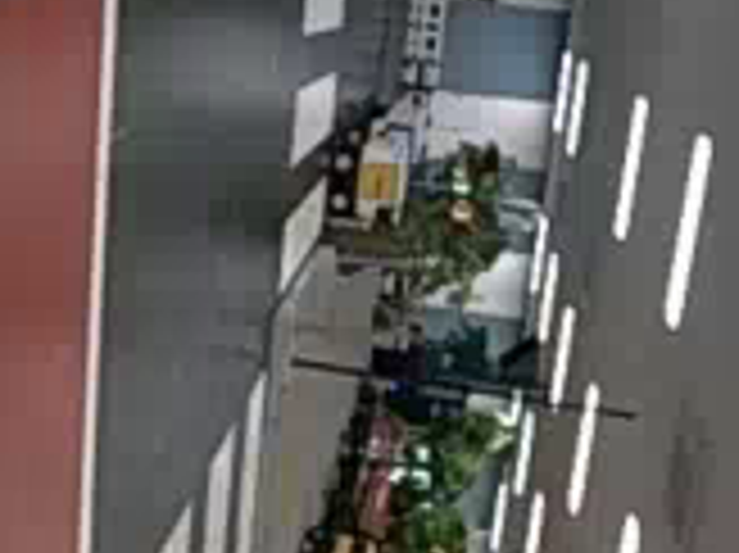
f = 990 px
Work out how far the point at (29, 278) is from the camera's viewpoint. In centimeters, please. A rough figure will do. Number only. 310
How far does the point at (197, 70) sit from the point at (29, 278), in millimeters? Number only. 1604
